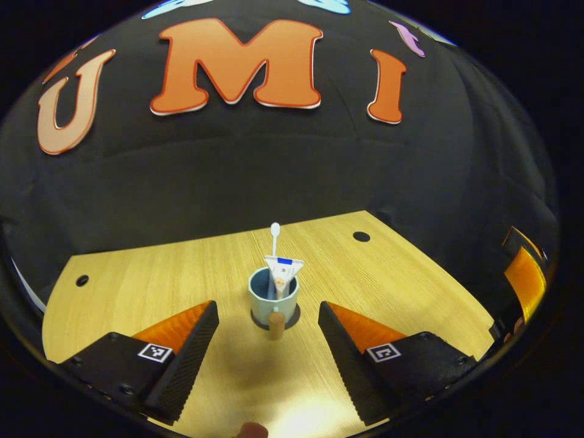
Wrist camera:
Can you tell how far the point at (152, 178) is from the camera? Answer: 377 millimeters
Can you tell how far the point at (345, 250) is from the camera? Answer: 585 millimeters
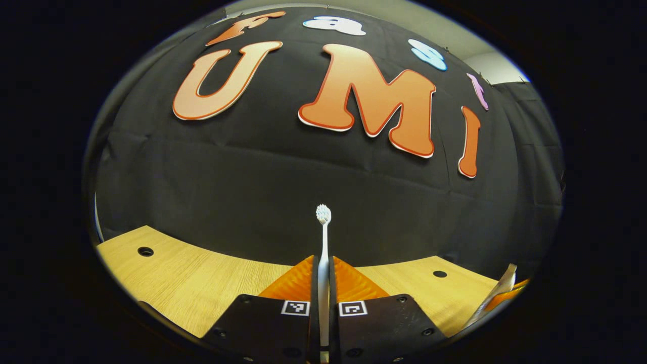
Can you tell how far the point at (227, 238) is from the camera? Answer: 339 millimeters
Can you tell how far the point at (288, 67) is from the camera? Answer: 311 millimeters
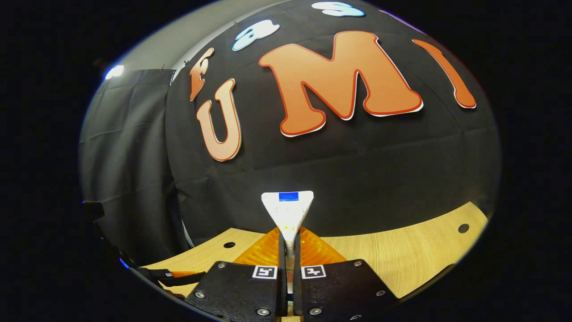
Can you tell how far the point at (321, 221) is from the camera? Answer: 450 millimeters
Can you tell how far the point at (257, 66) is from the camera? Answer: 363 millimeters
